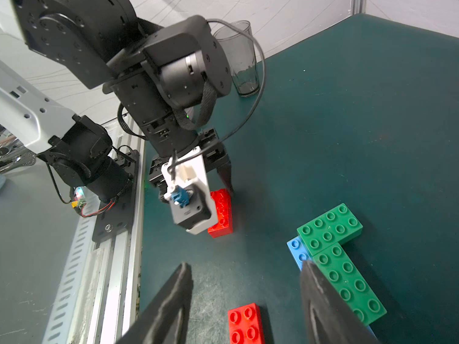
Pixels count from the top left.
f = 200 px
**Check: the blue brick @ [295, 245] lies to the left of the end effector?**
No.

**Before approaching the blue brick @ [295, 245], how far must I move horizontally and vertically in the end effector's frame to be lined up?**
Right 6.9 cm and down 11.2 cm.

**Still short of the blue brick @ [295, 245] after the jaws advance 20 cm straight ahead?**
No.

